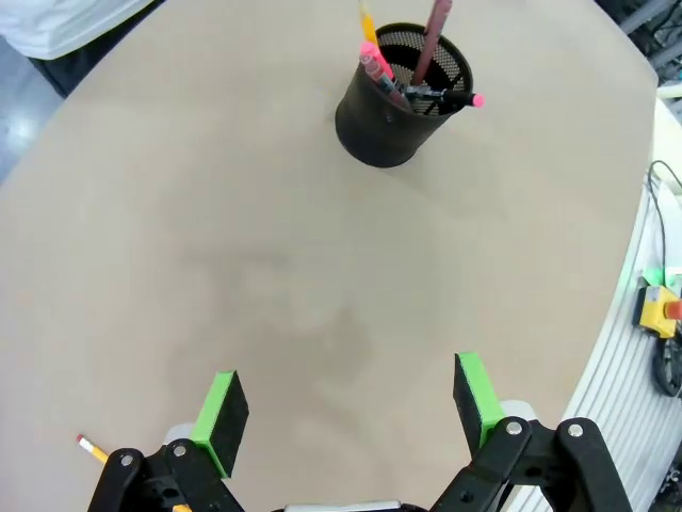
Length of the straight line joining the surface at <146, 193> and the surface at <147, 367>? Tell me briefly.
Roughly 0.142 m.
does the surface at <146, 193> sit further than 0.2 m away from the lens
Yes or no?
yes
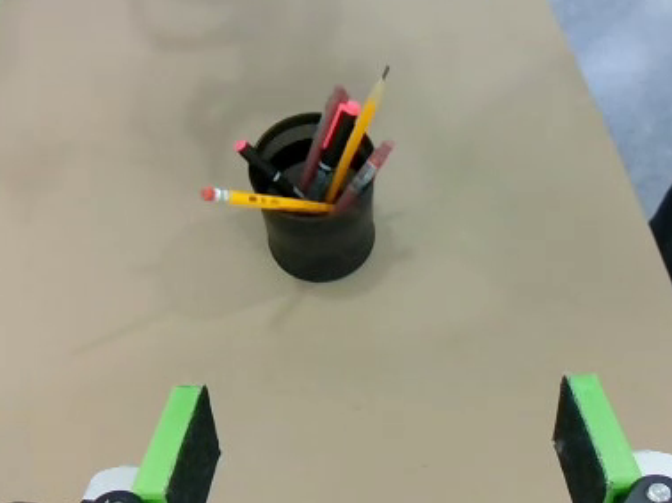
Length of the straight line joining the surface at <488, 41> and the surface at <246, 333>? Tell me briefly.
Roughly 0.353 m.
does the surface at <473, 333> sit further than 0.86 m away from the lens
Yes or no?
no
